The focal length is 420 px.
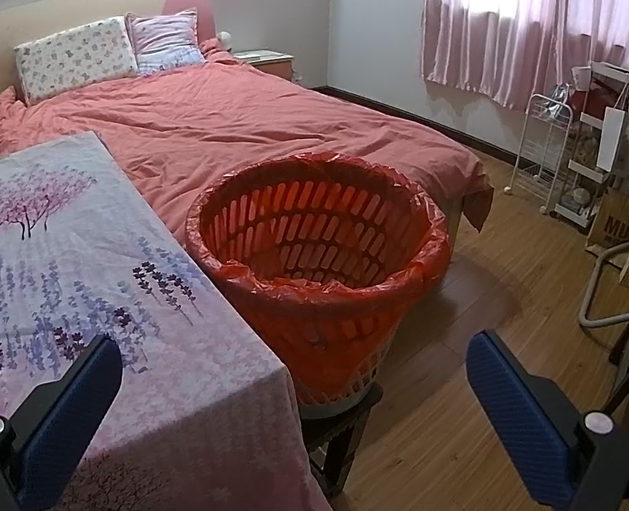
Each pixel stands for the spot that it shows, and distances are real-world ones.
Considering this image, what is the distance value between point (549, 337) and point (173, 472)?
1349 millimetres

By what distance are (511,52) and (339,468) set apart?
7.423ft

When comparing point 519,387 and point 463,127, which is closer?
point 519,387

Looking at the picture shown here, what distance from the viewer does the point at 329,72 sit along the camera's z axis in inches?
127.91

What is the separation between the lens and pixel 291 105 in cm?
155.3

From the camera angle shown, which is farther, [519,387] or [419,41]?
[419,41]

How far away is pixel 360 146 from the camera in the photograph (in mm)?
1187

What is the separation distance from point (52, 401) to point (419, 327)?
1.294m

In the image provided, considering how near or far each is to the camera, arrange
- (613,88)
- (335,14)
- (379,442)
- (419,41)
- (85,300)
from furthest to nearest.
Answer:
(335,14)
(419,41)
(613,88)
(379,442)
(85,300)

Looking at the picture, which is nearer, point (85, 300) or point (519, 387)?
point (519, 387)

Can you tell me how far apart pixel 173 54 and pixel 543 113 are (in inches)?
79.81

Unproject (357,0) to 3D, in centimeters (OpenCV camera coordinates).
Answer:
(34.7, -192.7, 273.3)

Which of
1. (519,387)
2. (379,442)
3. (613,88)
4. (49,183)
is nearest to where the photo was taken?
(519,387)

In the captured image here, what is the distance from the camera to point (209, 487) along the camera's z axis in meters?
0.260

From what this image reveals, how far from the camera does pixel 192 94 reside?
1.689 meters

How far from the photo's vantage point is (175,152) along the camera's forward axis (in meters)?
1.163

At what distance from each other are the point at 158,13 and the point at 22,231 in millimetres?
2283

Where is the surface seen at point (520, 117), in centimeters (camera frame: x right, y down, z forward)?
(125.7, -81.0, 220.6)

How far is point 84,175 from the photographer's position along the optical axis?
46.8cm

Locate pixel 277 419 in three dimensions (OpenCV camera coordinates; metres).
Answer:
(-0.024, 0.114, 0.272)

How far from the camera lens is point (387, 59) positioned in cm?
278.2

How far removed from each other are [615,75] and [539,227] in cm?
82.7

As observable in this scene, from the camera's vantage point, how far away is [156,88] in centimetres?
177.8
